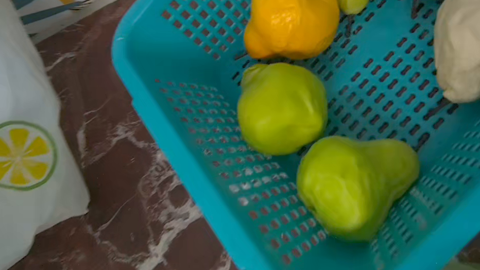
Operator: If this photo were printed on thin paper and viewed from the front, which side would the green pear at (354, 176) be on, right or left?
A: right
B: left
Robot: A
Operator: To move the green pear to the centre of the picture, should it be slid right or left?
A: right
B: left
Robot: B
